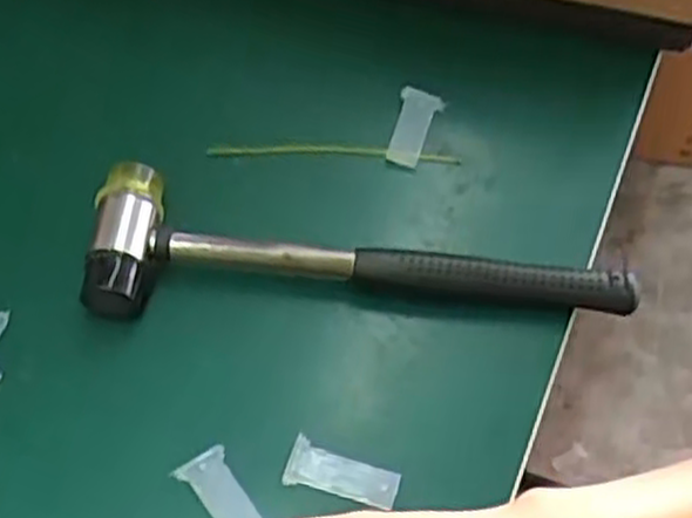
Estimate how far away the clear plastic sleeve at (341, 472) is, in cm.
38.6
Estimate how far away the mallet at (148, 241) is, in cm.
42.4
